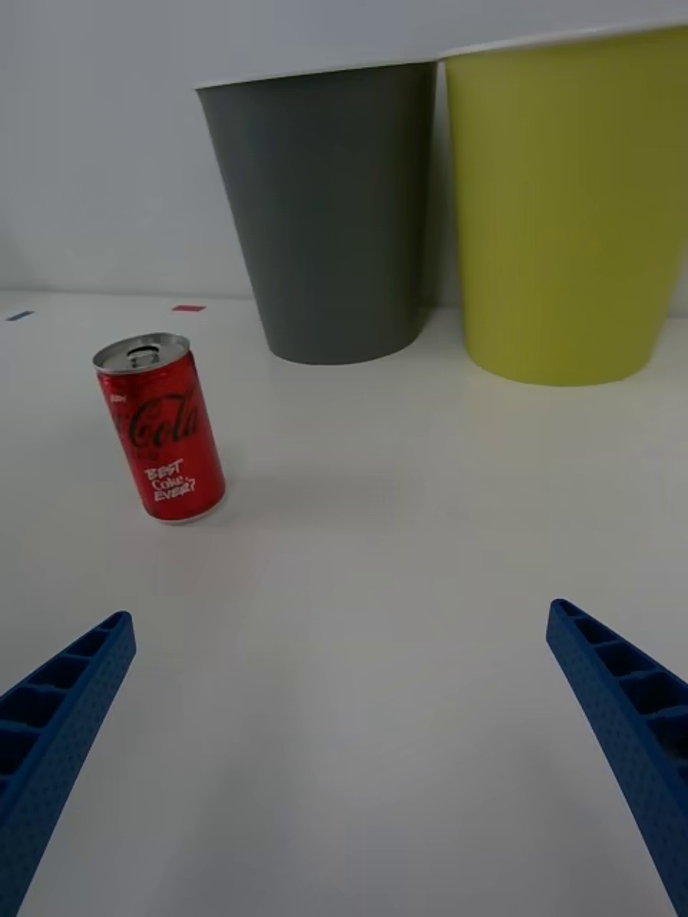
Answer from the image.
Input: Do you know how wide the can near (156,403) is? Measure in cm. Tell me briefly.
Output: Width-wise, the can near (156,403) comes in at 4.8 cm.
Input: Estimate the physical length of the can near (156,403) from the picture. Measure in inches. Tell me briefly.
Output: The longest measurement of the can near (156,403) is around 4.3 in.
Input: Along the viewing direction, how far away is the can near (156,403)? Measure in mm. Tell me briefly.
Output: Seen from the camera, the can near (156,403) lies at a depth of 293 mm.
